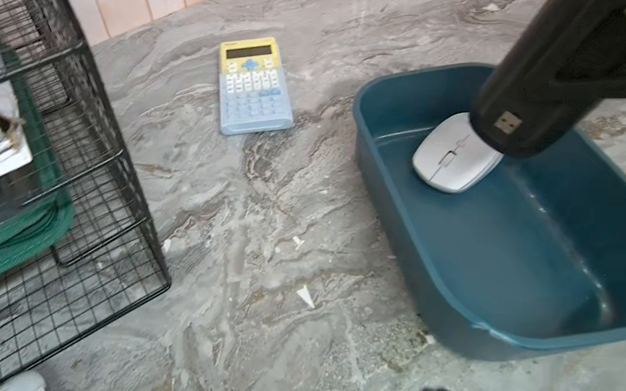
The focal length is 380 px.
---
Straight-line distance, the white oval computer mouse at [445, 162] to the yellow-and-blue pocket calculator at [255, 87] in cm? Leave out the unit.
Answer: 21.6
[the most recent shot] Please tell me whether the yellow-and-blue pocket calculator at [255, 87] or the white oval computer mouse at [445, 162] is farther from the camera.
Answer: yellow-and-blue pocket calculator
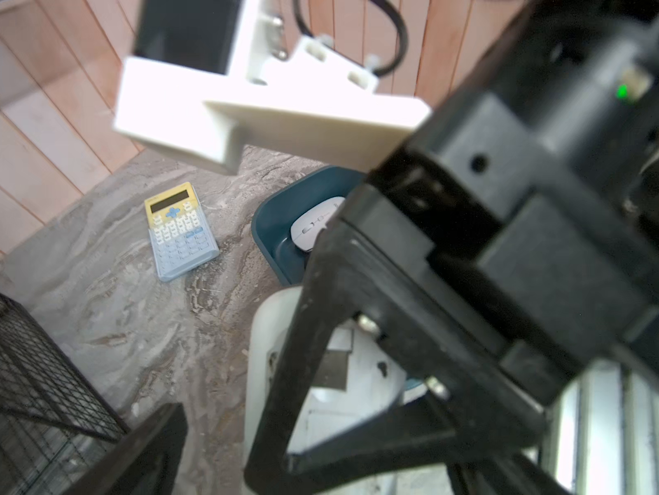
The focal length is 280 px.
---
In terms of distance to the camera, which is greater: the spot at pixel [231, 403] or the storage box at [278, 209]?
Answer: storage box at [278, 209]
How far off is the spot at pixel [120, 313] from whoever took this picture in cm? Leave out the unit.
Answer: 32.6
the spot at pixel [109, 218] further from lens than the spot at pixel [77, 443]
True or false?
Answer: true
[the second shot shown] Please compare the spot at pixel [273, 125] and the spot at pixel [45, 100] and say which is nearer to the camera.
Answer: spot at pixel [273, 125]
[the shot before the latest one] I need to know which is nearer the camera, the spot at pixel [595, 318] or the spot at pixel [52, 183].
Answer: spot at pixel [52, 183]
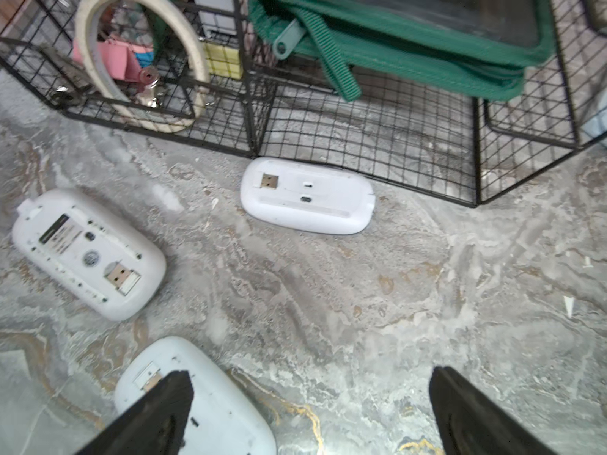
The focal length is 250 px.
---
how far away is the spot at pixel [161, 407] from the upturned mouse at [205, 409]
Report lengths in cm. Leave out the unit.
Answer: 10.2
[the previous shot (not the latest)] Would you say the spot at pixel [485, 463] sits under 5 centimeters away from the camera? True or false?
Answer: false
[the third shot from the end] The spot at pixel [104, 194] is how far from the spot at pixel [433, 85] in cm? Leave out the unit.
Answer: 34.0
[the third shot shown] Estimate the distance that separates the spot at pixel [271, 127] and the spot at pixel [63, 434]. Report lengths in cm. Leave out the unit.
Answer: 26.2
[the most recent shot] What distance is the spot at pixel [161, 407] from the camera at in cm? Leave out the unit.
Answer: 7.3
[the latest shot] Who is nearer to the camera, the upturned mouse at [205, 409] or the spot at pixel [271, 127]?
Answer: upturned mouse at [205, 409]
